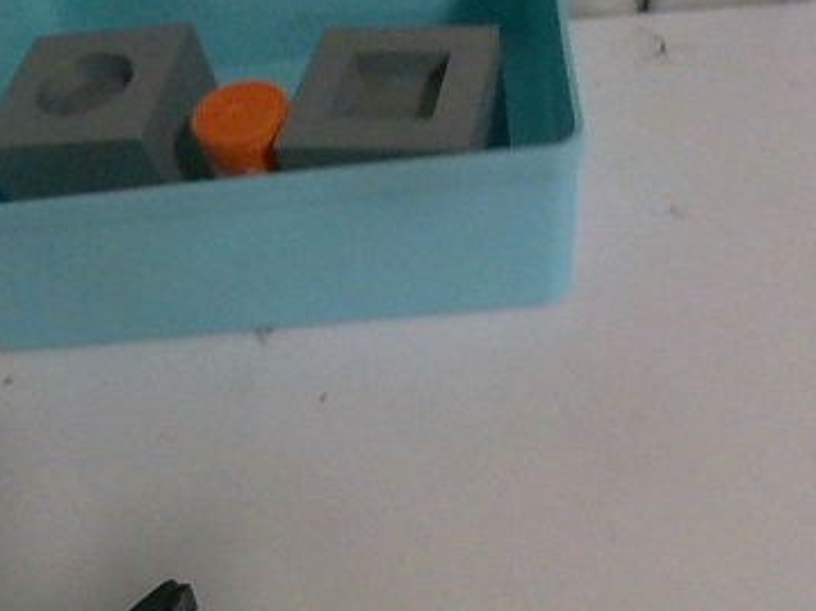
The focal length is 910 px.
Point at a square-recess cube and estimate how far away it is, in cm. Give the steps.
Location: (384, 94)
Edges: (294, 98), (494, 95)
Size in pixels = √((494 - 294)² + (98 - 95)²) = 200 px
Physical size ≈ 9.1 cm
Distance = focal length × physical size / size in pixels = 910 × 9.1 / 200 = 41.4 cm
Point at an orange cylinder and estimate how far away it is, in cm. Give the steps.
Location: (235, 121)
Edges: (192, 127), (279, 127)
Size in pixels = 279 - 192 = 87 px
Physical size ≈ 4.1 cm
Distance = focal length × physical size / size in pixels = 910 × 4.1 / 87 = 42.9 cm
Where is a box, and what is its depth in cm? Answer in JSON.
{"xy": [265, 272], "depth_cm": 40.8}
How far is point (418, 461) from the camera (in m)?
0.399
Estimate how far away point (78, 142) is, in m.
0.412
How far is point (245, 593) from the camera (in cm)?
37.2
